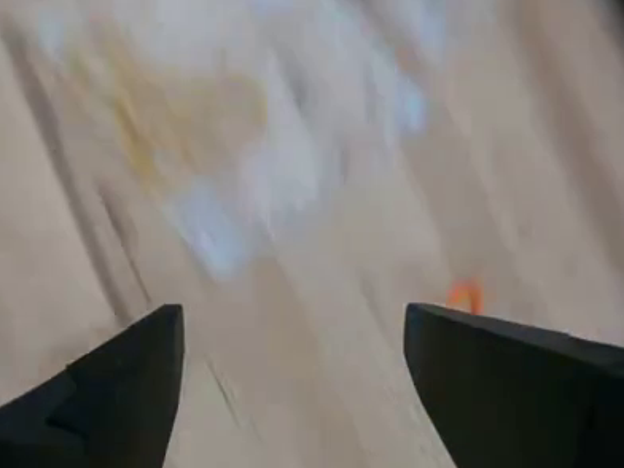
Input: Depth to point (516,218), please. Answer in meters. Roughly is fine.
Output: 0.32 m
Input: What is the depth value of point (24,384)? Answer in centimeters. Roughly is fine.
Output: 23 cm
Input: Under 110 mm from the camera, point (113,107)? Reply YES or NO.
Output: NO
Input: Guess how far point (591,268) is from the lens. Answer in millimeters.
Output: 334 mm
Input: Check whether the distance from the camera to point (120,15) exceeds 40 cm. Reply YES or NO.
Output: NO
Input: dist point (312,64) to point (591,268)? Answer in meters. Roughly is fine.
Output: 0.21 m
